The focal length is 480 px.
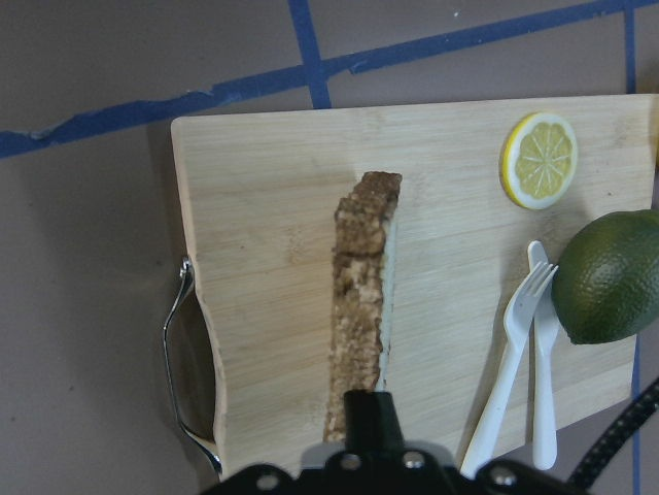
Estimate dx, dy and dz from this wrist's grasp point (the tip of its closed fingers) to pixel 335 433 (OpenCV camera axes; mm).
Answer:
(-11, 6, 4)

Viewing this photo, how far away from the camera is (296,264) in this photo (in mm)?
239

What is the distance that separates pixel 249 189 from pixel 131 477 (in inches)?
6.21

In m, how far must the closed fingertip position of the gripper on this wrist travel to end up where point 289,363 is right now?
0.094

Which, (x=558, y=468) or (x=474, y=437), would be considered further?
(x=558, y=468)

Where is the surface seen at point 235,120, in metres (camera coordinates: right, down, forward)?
(-0.043, -0.057, 0.214)

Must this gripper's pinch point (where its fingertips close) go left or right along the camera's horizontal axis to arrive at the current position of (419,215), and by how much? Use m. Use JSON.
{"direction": "right", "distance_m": 0.037}

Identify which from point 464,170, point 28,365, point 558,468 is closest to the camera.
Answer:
point 28,365

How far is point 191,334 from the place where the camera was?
23.8cm

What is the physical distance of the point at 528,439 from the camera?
0.348 m

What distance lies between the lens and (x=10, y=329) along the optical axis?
0.671 feet

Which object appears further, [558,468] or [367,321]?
[558,468]

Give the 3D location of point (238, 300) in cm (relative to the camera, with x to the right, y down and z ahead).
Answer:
(-4.5, 2.5, 23.0)

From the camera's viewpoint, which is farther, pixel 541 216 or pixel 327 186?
pixel 541 216

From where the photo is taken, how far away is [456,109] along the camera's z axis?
26.3cm

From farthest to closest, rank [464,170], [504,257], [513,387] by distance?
[513,387] → [504,257] → [464,170]

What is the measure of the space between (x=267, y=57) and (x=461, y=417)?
0.247 metres

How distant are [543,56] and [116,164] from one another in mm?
252

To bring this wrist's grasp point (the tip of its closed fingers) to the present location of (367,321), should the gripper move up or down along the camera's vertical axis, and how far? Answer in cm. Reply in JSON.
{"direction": "up", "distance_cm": 3.2}

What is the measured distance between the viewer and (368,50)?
0.245 metres

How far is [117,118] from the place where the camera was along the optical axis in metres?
0.205

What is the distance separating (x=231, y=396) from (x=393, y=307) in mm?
99

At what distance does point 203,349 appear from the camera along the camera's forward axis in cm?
24.2

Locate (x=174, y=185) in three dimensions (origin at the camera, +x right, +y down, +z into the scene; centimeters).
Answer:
(-7.2, -2.9, 22.0)

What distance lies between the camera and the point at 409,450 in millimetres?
115

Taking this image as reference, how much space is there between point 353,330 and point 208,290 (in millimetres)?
87

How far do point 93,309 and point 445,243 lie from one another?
0.612 ft
